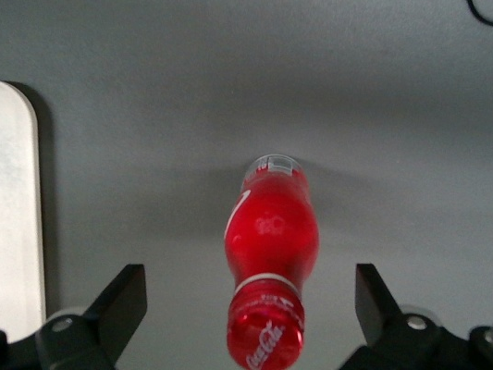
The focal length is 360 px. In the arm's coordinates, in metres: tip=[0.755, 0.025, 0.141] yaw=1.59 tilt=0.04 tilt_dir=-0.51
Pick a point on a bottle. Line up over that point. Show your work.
Bottle: pixel (271, 274)
Spot straight below the gripper: (246, 270)
Gap right in the picture ≈ 0.011 m
Gap up in the picture ≈ 0.010 m
Picture right, in the arm's axes = (cos(yaw), sin(yaw)) = (cos(1.59), sin(1.59)) = (-0.019, 1.000)
Picture up, in the arm's axes = (-sin(yaw), cos(yaw)) = (-1.000, -0.019)
Move = gap right × picture right + gap up × picture up = 0.011 × (-0.019, 1.000) + 0.010 × (-1.000, -0.019) = (-0.010, 0.011) m
New position = tip + move = (0.755, 0.025) + (-0.010, 0.011) = (0.745, 0.036) m
Length of the move = √((-0.010)² + 0.011²) = 0.015 m
Already lined up (within 0.02 m)? 0.015 < 0.02, so yes
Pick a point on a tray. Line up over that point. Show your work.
Tray: pixel (1, 204)
Spot straight below the gripper: (246, 270)
Gap right in the picture ≈ -0.220 m
Gap up in the picture ≈ -0.013 m, after correcting for the viewing angle (in raw pixels, the point is above the landing spot)
Picture right, in the arm's axes = (cos(yaw), sin(yaw)) = (cos(1.59), sin(1.59)) = (-0.019, 1.000)
Picture up, in the arm's axes = (-sin(yaw), cos(yaw)) = (-1.000, -0.019)
Move = gap right × picture right + gap up × picture up = -0.220 × (-0.019, 1.000) + (-0.013) × (-1.000, -0.019) = (0.017, -0.220) m
New position = tip + move = (0.755, 0.025) + (0.017, -0.220) = (0.772, -0.195) m
Length of the move = √(0.017² + (-0.220)²) = 0.221 m
Already lined up (within 0.02 m)? 0.221 ≥ 0.02, so no
